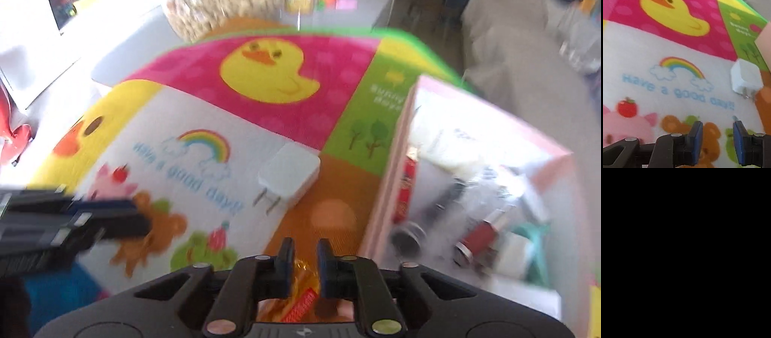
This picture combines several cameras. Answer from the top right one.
Prompt: Estimate the white plug charger at pixel <746, 79>'s real width, not how big it looks in the image. Round it. Spell it out.
Response: Five centimetres.

Prompt: Distance from the duck-print mat at pixel <605, 47> to the white plug charger at pixel <746, 79>? Round it. Spell it out.
Response: Sixteen centimetres.

